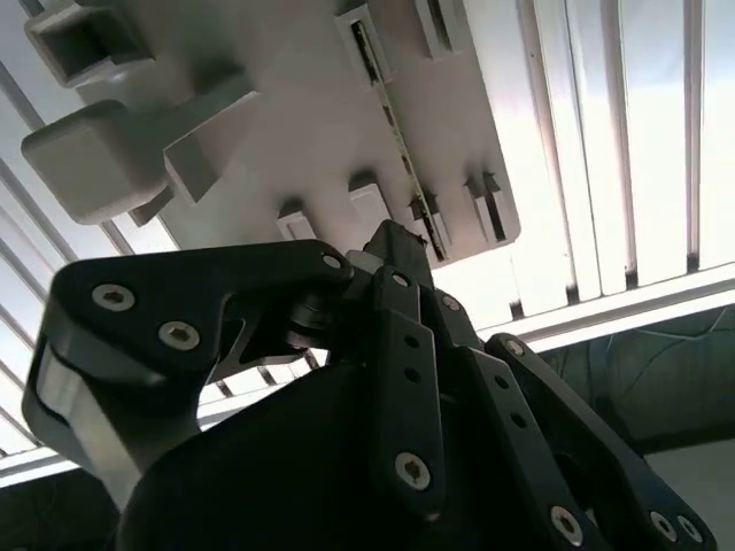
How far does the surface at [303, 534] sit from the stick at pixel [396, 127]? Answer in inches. approximately 8.8 in
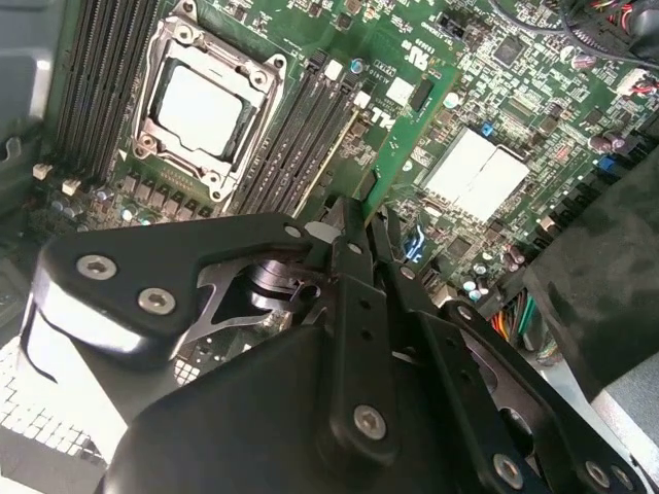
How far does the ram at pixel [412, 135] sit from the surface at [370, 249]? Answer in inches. approximately 1.8 in
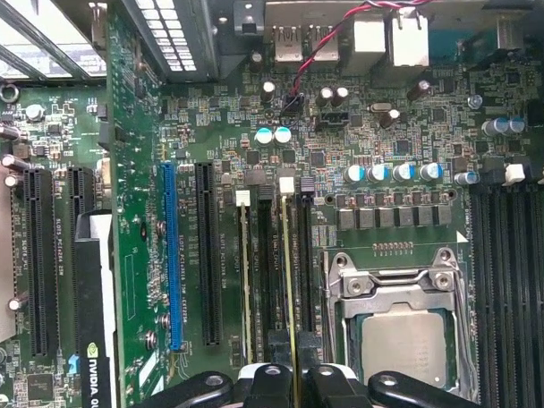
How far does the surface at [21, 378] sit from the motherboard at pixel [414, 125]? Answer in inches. approximately 9.4 in
